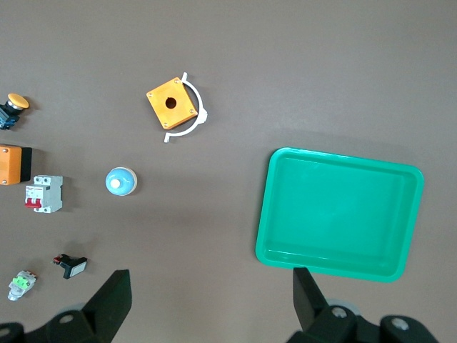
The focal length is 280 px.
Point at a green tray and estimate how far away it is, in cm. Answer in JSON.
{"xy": [338, 216], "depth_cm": 61.4}
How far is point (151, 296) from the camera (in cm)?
64.5
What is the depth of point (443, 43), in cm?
56.9
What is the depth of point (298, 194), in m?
0.61
